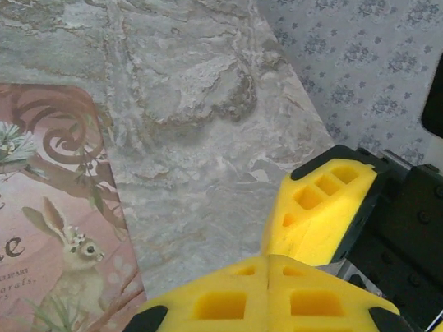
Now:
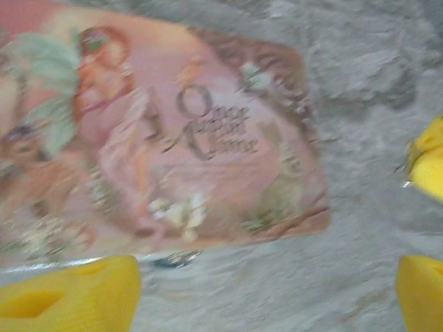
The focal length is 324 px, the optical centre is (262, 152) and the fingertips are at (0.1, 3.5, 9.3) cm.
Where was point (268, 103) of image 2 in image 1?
[37, 175]
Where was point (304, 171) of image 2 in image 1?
[103, 255]
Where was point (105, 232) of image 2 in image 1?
out of view
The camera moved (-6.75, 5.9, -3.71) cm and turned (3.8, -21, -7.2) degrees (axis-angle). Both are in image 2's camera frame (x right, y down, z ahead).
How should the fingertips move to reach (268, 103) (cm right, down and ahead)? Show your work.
Same point in image 1: (37, 175)
Lens distortion: small
Without the rotation = (37, 175) rotated by (-3.8, 21, 7.2) degrees = (180, 174)
Shift in x = 180 - 268 = -88 px
Pixels from centre = 180 - 262 = -82 px
Depth = (focal length × move right - pixels from centre × move ahead) / shift = (324 × (-6.75) - (-82) × (-3.71)) / (-88) = (-2187 - 304.22) / (-88) = -2491.22 / (-88) = 28.3 cm
Right of the camera = (x - centre x) × depth / focal length = (268 - 262) × 28.3 / 324 = 0.5 cm
Down from the camera = (y - centre y) × depth / focal length = (103 - 152) × 28.3 / 324 = -4.3 cm
Offset = (right, down, depth) - fingertips = (0.5, -4.3, 28.3) - (0.1, 3.5, 9.3) = (0.4, -7.8, 19.0) cm
If I closed now, would that point be between the fingertips? no
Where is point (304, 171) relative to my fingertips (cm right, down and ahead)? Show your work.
Same point in image 1: (103, 255)
Lens distortion: small
Without the rotation = (103, 255) rotated by (-3.8, 21, 7.2) degrees = (219, 255)
Shift in x = 219 - 304 = -85 px
Pixels from centre = 219 - 262 = -43 px
Depth = (focal length × move right - pixels from centre × move ahead) / shift = (324 × (-6.75) - (-43) × (-3.71)) / (-85) = (-2187 - 159.53) / (-85) = -2346.53 / (-85) = 27.6 cm
Right of the camera = (x - centre x) × depth / focal length = (304 - 262) × 27.6 / 324 = 3.6 cm
Down from the camera = (y - centre y) × depth / focal length = (171 - 152) × 27.6 / 324 = 1.6 cm
Offset = (right, down, depth) - fingertips = (3.6, 1.6, 27.6) - (0.1, 3.5, 9.3) = (3.5, -1.9, 18.3) cm
If I closed now, would that point be between the fingertips? no
